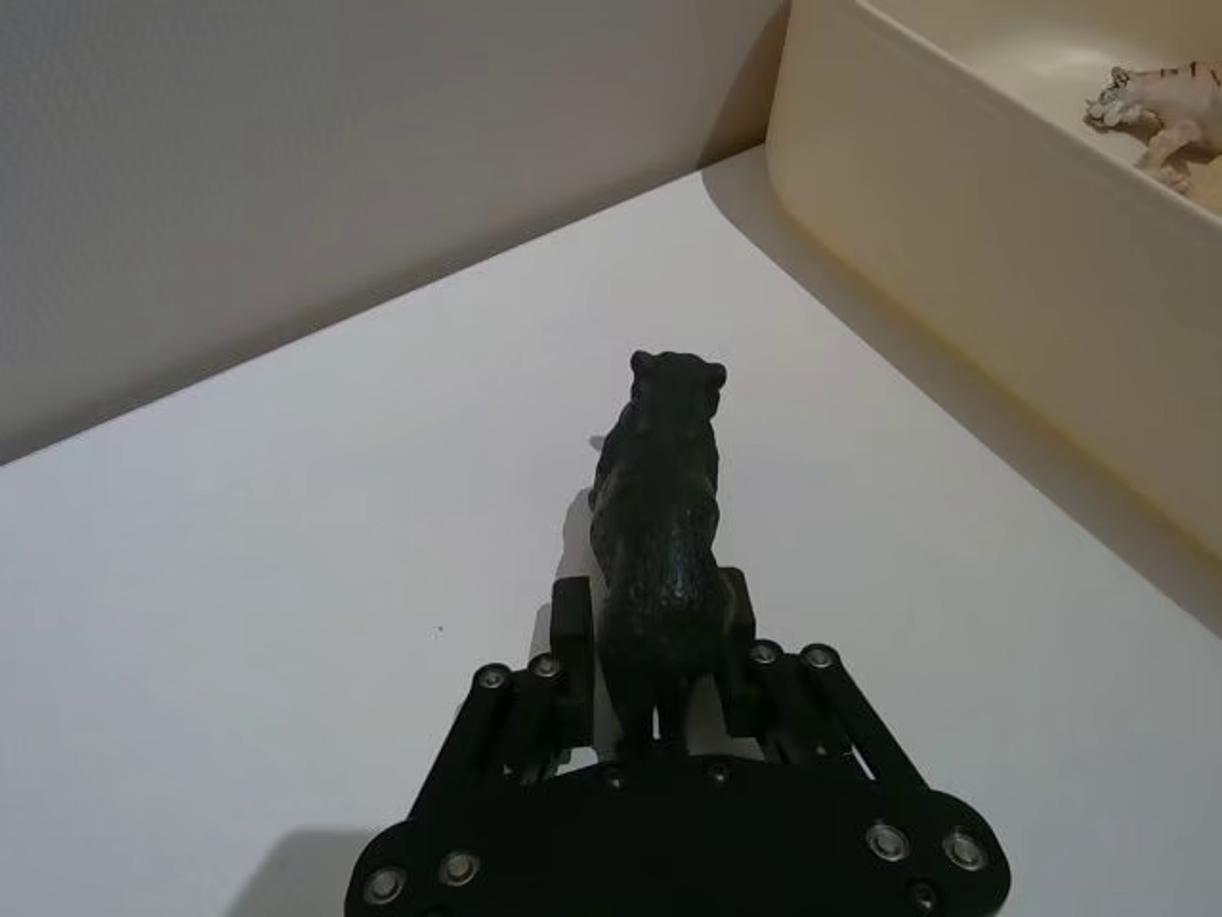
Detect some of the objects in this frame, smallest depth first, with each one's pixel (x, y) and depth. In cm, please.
cream plastic bin: [944, 149]; 19.2 cm
white tiger figurine: [1182, 104]; 29.6 cm

